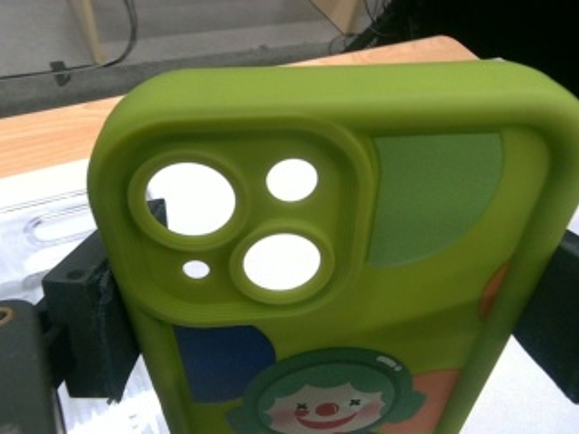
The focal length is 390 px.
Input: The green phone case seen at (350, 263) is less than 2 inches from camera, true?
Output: no
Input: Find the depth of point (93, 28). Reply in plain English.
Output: 57.7 inches.
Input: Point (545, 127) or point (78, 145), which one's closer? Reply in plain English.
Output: Point (545, 127) is in front.
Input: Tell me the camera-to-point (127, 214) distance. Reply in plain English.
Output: I'd estimate 2.5 inches.
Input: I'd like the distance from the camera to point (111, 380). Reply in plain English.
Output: I'd estimate 3.0 inches.
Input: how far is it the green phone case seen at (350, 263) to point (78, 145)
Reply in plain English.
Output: About 15.6 inches.
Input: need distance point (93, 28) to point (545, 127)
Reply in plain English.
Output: Looks like 69.2 inches.
